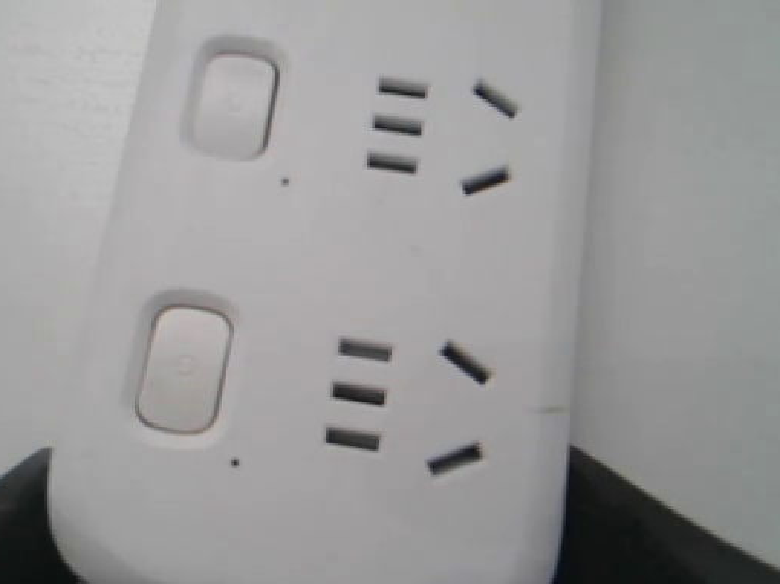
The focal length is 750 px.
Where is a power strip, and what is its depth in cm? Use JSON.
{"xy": [312, 442], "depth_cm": 9.6}
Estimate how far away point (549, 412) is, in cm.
9.8
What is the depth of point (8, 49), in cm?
14.5
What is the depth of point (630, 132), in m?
0.146
